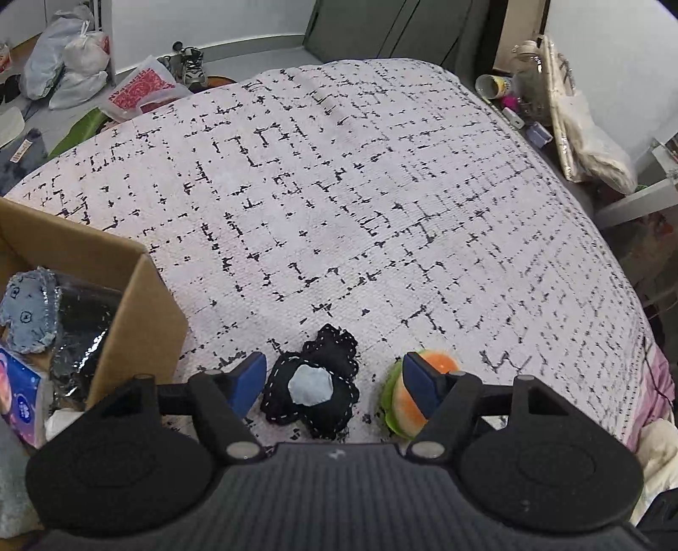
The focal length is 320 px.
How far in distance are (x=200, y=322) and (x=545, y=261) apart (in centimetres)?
35.6

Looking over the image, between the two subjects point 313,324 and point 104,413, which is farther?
point 313,324

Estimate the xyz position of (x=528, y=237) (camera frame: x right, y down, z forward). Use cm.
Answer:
(22.5, -5.3, 31.8)

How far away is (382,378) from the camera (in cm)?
20.2

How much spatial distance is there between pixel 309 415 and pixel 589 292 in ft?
1.252

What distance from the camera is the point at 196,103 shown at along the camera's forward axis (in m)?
0.256

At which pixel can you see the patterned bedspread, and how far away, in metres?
(360,190), 0.266 metres

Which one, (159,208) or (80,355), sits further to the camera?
(159,208)

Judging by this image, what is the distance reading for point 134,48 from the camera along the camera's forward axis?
0.711 meters

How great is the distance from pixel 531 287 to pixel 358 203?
0.197 metres

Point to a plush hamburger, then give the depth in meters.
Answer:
(401, 402), 0.173 meters

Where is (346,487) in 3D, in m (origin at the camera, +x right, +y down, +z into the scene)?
(0.002, 0.038, 0.050)

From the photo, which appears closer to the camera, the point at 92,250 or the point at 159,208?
the point at 92,250

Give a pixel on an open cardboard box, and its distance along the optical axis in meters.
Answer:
(140,313), 0.104 meters

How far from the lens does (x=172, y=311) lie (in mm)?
137

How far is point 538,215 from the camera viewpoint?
1.141ft

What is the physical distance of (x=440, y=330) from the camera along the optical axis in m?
0.226

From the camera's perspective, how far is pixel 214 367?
0.183 meters

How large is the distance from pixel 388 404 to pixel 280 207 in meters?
0.164

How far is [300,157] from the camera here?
0.875ft
